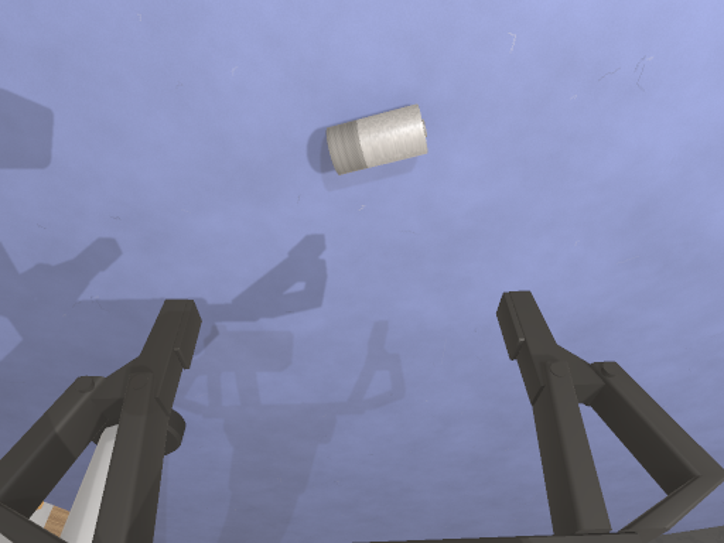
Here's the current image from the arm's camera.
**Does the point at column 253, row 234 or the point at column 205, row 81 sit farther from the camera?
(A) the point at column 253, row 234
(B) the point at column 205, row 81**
A

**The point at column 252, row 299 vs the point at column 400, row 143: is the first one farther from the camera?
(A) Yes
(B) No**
A

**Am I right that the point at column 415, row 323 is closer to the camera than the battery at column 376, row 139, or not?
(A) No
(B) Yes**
A

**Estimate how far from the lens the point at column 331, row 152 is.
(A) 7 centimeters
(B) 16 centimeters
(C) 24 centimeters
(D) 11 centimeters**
C

